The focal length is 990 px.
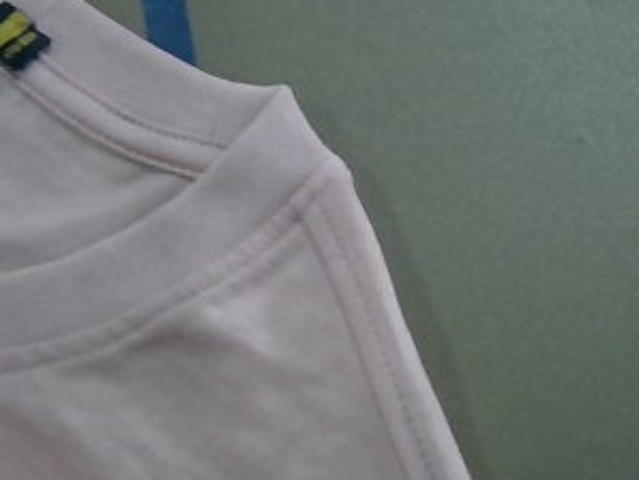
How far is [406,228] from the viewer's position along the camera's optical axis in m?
0.199

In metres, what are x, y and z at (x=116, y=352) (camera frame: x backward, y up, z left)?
(-0.198, -0.022, 0.040)

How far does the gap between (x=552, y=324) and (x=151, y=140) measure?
0.091 metres

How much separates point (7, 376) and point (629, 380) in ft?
0.396

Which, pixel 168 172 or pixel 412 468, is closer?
pixel 412 468

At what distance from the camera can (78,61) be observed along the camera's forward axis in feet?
0.722

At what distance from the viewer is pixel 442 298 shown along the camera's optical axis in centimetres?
19.4

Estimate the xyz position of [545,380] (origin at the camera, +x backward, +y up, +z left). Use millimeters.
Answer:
(-186, -26, -42)

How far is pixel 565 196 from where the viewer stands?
19.6 centimetres

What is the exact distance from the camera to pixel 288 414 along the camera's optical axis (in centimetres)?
18.9

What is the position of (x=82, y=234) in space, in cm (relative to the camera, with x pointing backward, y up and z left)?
(-20.7, 0.1, 4.9)

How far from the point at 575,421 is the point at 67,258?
0.106 m

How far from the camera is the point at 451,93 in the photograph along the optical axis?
206mm

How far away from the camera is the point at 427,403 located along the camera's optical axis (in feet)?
0.610

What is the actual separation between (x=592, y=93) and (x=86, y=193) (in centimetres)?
10.7

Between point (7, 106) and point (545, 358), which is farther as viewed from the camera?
point (7, 106)

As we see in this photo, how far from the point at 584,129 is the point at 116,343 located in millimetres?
103

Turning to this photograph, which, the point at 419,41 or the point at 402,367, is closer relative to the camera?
the point at 402,367

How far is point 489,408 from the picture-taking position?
0.186m

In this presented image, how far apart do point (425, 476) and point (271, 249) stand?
2.12 inches

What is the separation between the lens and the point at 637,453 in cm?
17.9
